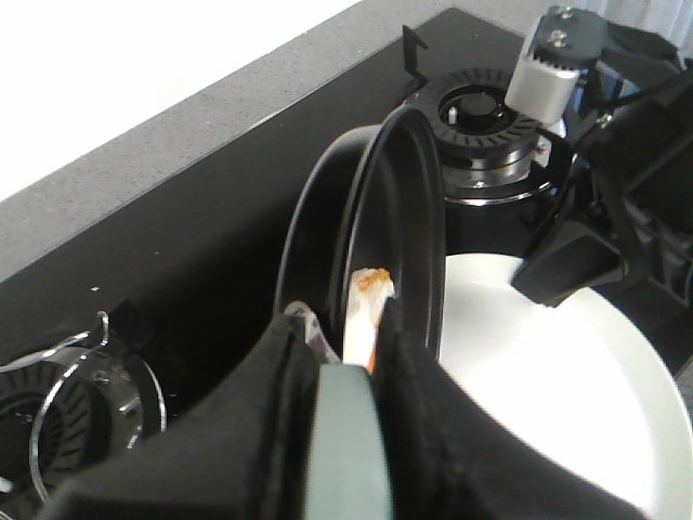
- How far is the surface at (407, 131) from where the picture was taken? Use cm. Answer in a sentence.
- The surface at (407, 131) lies at roughly 20.5 cm from the camera.
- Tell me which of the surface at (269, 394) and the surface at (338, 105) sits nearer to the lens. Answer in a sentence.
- Checking the surface at (269, 394) against the surface at (338, 105), the one with less depth is the surface at (269, 394).
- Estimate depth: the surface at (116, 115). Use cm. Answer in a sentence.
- The range from the camera to the surface at (116, 115) is 55.6 cm.
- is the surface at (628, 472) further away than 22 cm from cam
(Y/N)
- Y.
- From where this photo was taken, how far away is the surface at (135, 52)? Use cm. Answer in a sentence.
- Looking through the camera, the surface at (135, 52) is about 53.1 cm away.
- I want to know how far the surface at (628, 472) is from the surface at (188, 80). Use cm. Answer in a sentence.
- The actual distance between the surface at (628, 472) and the surface at (188, 80) is close to 53.5 cm.
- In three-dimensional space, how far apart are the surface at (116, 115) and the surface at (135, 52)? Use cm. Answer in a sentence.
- distance from the surface at (116, 115) to the surface at (135, 52) is roughly 6.9 cm
